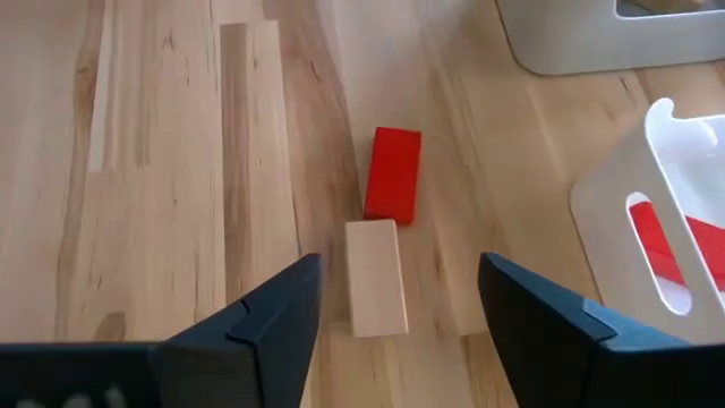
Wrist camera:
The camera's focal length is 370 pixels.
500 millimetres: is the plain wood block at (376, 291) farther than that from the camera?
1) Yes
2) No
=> 2)
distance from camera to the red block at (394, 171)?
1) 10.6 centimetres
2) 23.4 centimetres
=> 2)
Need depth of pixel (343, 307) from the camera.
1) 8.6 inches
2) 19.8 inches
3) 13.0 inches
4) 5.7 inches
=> 1)
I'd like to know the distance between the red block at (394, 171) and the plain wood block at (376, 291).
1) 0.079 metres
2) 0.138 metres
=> 1)
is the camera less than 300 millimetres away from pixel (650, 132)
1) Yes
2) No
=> 1)
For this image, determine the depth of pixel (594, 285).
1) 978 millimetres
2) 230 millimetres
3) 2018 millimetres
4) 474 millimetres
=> 2)
